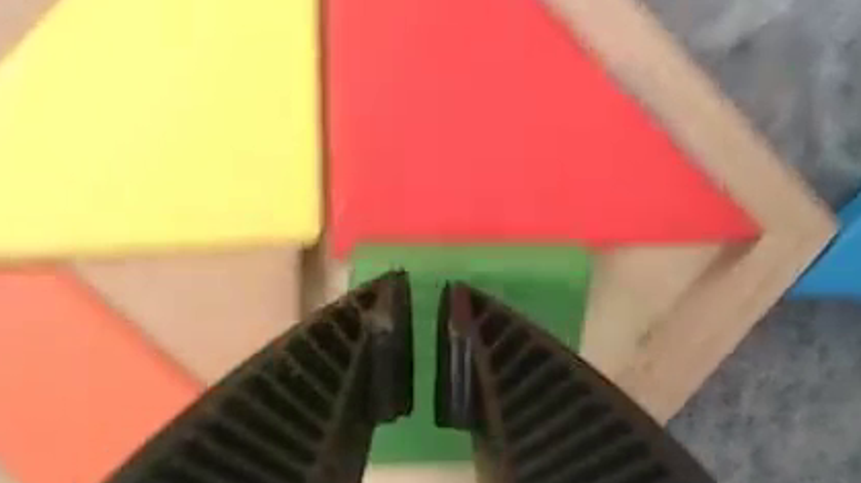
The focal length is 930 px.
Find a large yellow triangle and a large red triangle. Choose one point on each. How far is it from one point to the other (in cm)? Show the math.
Large yellow triangle: pixel (148, 124), depth ≈ 13.4 cm
Large red triangle: pixel (477, 126), depth ≈ 14.4 cm
Offset across the image ≈ 4.7 cm
Depth offset = 14.4 - 13.4 = 1.0 cm
Distance = √(offset across the image² + depth offset²) = √(4.7² + 1.0²) = 4.8 cm
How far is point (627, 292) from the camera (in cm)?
15.9
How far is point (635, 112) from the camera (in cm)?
14.8
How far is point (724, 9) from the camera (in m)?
0.161
